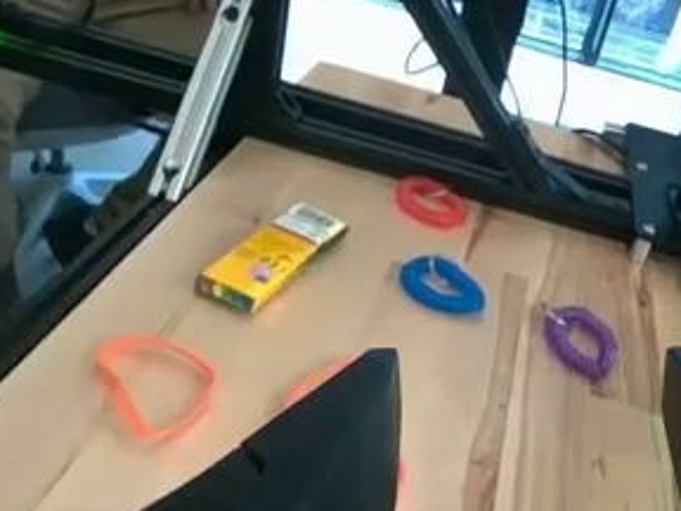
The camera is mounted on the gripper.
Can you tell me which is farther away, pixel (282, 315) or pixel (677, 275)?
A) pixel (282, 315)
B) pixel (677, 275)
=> B) pixel (677, 275)
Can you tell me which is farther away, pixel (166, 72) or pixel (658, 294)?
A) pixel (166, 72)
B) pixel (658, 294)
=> A) pixel (166, 72)
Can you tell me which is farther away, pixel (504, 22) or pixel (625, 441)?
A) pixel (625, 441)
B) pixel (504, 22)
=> B) pixel (504, 22)
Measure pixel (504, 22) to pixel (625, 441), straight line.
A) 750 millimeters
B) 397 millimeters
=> A) 750 millimeters
